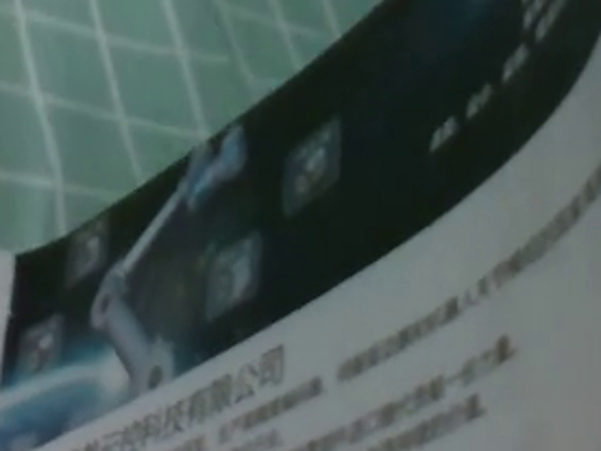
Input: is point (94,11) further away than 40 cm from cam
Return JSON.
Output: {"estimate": true}
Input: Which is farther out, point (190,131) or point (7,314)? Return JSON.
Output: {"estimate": "point (190,131)"}
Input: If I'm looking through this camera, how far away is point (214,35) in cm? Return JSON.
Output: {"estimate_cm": 57.6}
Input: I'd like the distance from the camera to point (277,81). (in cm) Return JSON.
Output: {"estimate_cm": 58.9}
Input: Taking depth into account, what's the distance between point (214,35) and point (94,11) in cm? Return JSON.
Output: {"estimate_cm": 6.3}
